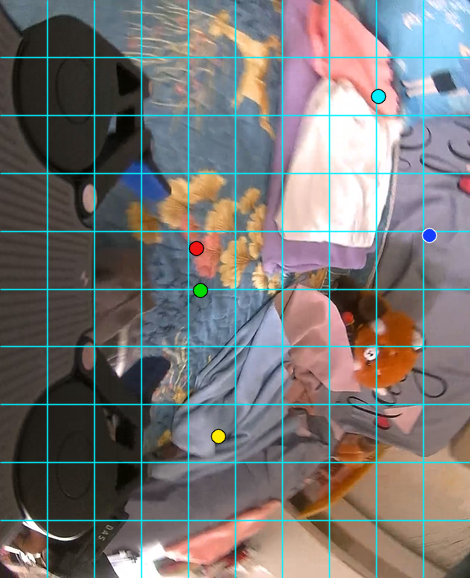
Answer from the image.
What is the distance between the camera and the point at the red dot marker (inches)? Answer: About 10.9 inches.
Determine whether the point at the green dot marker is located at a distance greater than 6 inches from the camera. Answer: Yes.
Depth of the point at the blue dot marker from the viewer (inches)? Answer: It's roughly 16.9 inches from the lens.
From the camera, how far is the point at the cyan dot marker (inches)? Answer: The point at the cyan dot marker sits about 9.8 inches away.
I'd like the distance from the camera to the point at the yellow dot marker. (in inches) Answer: 14.9 inches from the camera.
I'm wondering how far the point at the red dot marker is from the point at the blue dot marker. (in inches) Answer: Roughly 18.1 inches.
